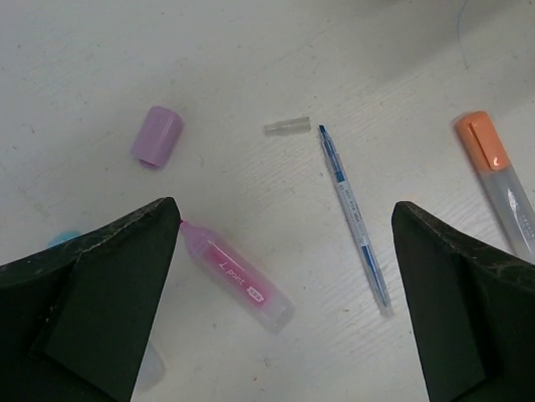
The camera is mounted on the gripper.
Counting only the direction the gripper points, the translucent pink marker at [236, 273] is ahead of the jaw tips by 3 centimeters.
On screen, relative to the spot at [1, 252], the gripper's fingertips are higher.
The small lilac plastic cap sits 16 centimeters from the gripper's fingertips.
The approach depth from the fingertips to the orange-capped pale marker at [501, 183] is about 9 centimeters.
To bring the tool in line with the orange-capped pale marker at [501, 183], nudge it right.
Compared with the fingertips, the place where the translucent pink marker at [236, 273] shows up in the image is lower.
